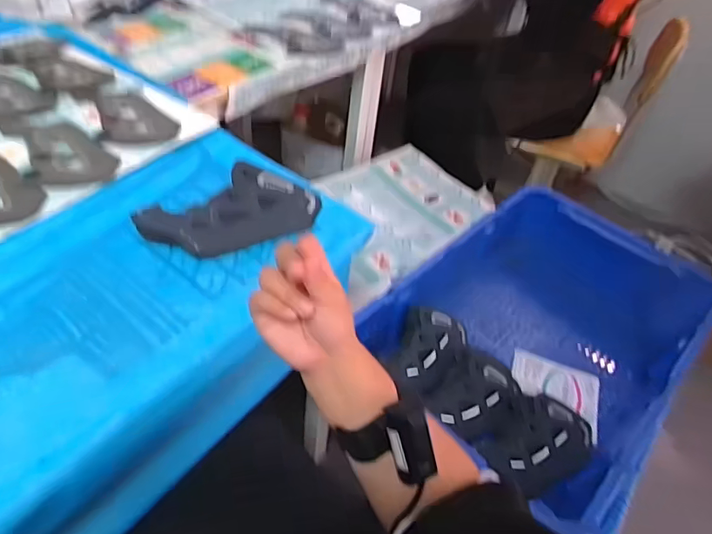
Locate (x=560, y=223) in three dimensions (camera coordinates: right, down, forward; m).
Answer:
(0.478, -0.101, 1.161)

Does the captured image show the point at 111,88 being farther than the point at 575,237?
No

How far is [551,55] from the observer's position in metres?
1.495

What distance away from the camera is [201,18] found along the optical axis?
1.083m

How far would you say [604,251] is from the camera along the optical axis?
1088mm

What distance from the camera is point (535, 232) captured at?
1.220m

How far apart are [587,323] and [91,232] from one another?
42.13 inches

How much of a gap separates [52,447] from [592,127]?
5.547 ft

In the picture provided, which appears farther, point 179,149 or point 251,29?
point 251,29

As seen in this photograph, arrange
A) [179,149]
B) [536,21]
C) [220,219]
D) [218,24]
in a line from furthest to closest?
1. [536,21]
2. [218,24]
3. [179,149]
4. [220,219]

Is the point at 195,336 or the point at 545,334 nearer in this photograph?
the point at 195,336

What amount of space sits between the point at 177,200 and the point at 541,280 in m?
0.950

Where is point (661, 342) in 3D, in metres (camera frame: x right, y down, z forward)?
(0.619, 0.154, 1.016)

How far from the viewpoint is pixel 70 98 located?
781 millimetres

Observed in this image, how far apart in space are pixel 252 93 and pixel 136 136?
0.939 ft

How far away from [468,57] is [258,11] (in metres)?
0.812

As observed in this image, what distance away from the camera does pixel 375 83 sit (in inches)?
53.16

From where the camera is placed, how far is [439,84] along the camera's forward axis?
70.11 inches

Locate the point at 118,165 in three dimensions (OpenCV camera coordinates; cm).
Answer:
(-33.4, -14.3, 67.1)

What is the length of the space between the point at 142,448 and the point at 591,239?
0.996m

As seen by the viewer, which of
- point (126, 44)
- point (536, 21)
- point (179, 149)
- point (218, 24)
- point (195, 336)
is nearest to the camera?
point (195, 336)

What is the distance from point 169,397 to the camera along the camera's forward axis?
478 millimetres

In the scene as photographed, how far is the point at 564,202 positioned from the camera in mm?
1135
